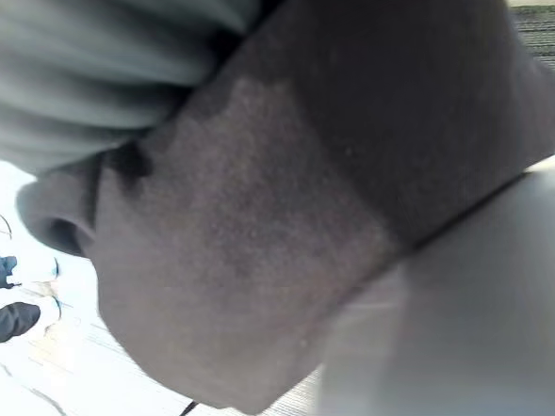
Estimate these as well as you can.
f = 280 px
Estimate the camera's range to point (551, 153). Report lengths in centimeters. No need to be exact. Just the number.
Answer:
10
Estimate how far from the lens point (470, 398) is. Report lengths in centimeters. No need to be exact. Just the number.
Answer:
6
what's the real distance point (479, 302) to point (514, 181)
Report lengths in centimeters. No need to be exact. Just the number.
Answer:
5
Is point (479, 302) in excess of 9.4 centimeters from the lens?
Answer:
Nope
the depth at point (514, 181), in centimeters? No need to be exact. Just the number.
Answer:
9
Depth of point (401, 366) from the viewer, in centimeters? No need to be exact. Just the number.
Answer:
6
